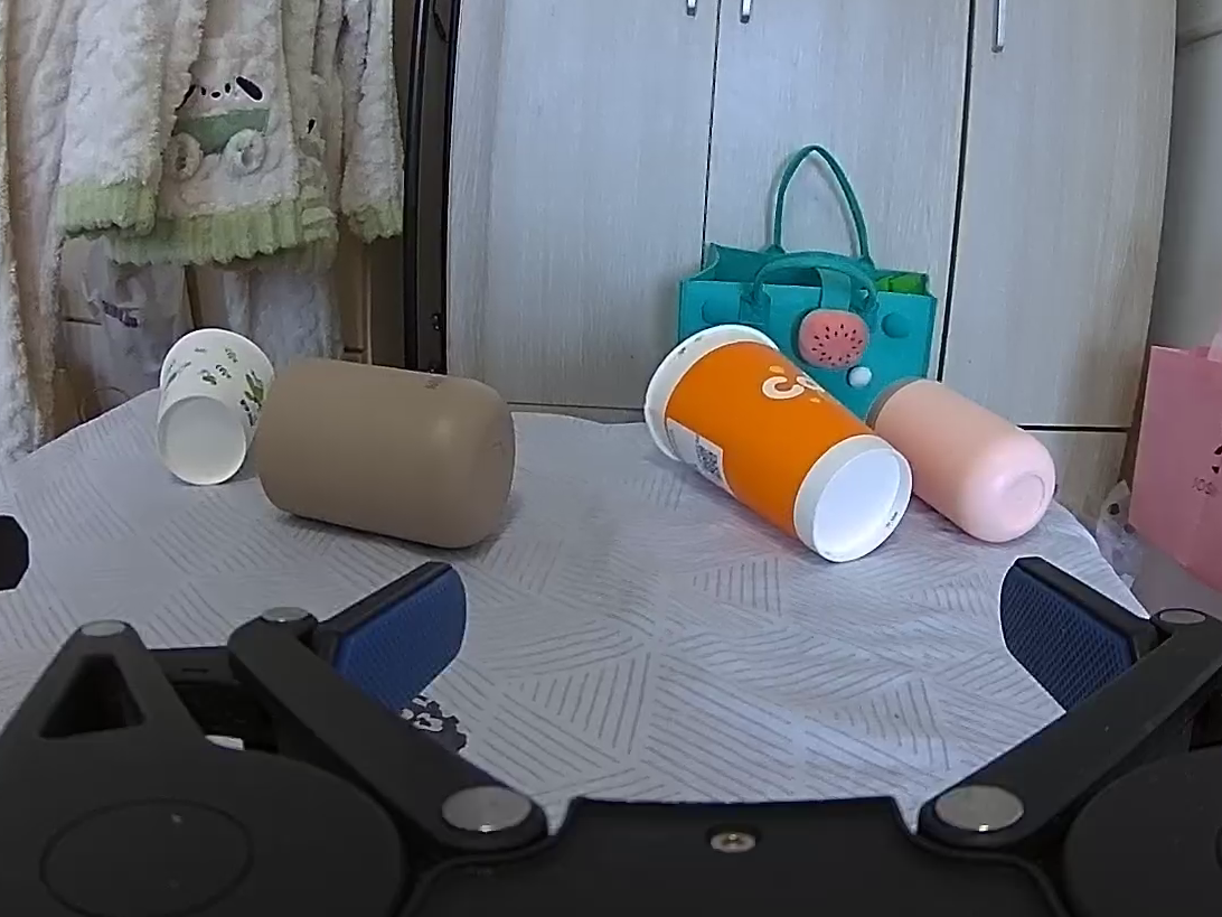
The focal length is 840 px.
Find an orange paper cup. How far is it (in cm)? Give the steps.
Pixel: (729, 404)
Edges: (741, 502), (817, 385)
Apparent size = sqrt((817 - 741)^2 + (502 - 385)^2) = 140 px
True size: about 6.7 cm
Depth = focal length * true size / apparent size = 840 * 6.7 / 140 = 40.2 cm
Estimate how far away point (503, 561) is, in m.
0.343
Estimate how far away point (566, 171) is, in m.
1.065
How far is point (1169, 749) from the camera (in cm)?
6.8
